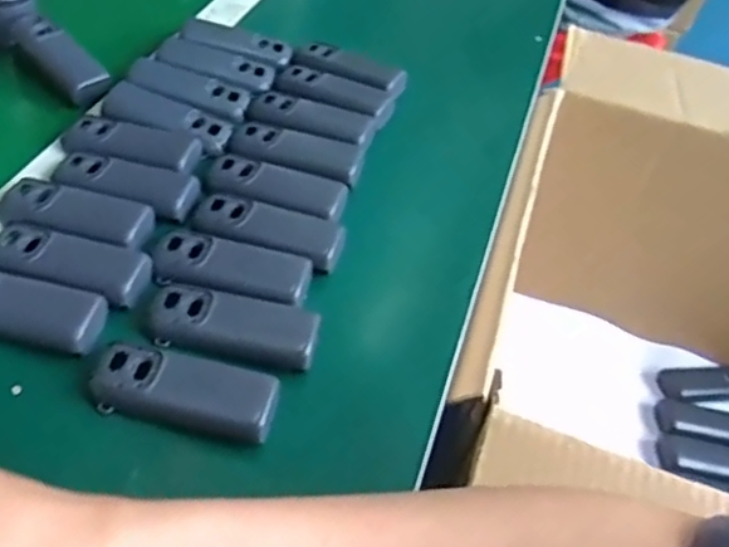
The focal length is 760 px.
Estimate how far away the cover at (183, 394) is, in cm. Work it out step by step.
Opposite edges: (91, 370), (273, 412)
Real size ≈ 10.6 cm
Size in pixels = √((273 − 91)² + (412 − 370)²) = 187 px
Distance from the camera = focal length × real size / size in pixels = 760 × 10.6 / 187 = 43.1 cm
